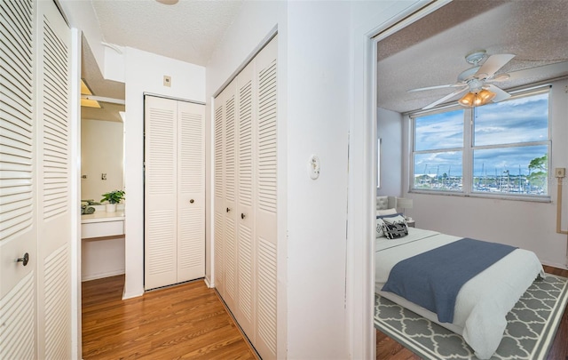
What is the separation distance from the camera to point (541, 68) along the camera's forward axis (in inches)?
114

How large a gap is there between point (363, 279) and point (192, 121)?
92.0 inches

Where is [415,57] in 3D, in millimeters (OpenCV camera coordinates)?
(1483, -1378, 2600)

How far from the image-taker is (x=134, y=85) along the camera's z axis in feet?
7.60

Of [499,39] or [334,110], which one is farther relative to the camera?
[499,39]

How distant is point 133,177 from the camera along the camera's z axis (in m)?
2.33

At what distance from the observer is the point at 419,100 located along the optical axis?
4.03m

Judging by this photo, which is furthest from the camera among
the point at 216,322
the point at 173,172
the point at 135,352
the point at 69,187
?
the point at 173,172

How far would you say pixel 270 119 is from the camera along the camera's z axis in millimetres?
1388

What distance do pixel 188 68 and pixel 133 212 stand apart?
65.8 inches

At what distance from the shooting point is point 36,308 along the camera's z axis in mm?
990

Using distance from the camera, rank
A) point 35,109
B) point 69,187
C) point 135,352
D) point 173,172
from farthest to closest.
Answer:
point 173,172 → point 135,352 → point 69,187 → point 35,109

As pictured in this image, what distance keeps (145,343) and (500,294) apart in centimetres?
275

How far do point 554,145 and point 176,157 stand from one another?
5073 millimetres

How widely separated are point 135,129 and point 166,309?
5.81 ft

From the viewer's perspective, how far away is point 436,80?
321cm

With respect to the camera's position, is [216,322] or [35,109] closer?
[35,109]

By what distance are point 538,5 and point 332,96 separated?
1.97 meters

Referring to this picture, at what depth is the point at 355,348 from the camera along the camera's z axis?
52.3 inches

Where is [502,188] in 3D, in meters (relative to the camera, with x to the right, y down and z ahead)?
(3.57, 0.14, 3.77)

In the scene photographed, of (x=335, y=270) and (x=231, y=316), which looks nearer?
(x=335, y=270)

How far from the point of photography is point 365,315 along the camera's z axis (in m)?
1.28

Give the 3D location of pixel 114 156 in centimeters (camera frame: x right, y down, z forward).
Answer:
(-199, -27, 270)
